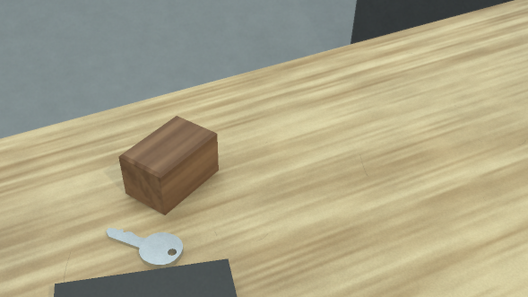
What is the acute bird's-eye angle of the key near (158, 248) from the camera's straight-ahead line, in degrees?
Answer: Approx. 78°.
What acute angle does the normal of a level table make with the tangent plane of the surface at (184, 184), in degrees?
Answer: Approx. 0°.
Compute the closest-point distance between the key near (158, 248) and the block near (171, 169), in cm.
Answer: Approx. 1.2 centimeters.
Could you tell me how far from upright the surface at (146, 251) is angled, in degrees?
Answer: Approx. 90°.
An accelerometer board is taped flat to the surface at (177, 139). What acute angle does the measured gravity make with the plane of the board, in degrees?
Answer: Approx. 90°.
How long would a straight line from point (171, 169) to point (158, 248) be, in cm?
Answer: Approx. 3.7 centimeters.
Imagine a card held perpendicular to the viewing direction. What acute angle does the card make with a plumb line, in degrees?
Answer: Approx. 37°.
